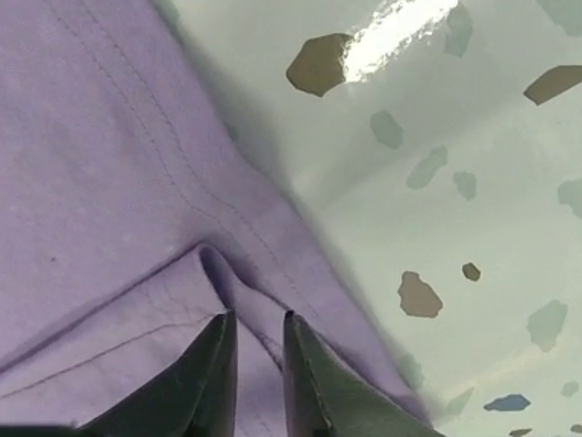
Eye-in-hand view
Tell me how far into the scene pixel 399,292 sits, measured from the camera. 0.188 m
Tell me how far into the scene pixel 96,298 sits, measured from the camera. 0.185 m
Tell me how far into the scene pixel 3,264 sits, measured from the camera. 0.178 m
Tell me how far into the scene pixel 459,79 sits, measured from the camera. 0.154 m
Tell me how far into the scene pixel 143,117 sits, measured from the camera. 0.156 m
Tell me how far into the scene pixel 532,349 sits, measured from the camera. 0.202 m
